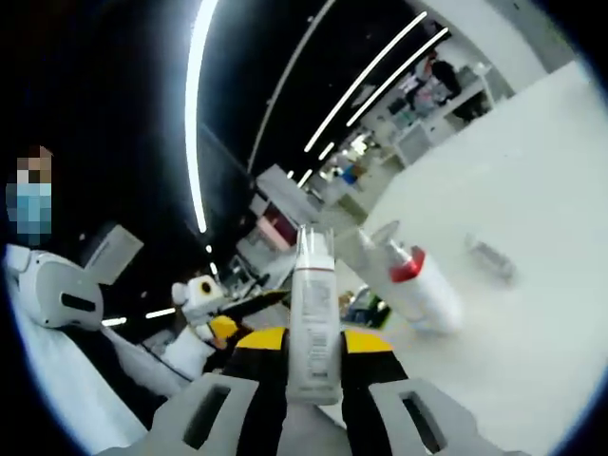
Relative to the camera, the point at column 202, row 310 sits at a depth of twenty-eight centimetres.
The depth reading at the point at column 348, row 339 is nine centimetres.
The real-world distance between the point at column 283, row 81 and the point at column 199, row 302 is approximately three hundred twenty-two centimetres.
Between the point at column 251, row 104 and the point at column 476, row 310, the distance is three hundred forty-seven centimetres.
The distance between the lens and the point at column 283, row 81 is two hundred thirty-three centimetres.
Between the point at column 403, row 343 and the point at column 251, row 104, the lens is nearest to the point at column 403, row 343.
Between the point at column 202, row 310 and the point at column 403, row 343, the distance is thirty-two centimetres.
